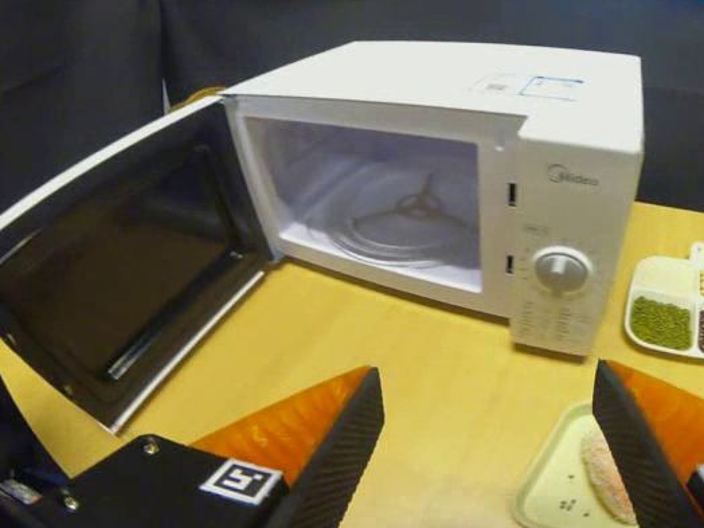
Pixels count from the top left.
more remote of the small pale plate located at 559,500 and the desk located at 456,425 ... desk
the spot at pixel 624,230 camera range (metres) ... 0.244
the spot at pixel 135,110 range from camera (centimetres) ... 82.0
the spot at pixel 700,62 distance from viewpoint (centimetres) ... 40.1
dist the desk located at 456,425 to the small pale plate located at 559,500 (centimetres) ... 11.9
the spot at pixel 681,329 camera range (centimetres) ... 35.1
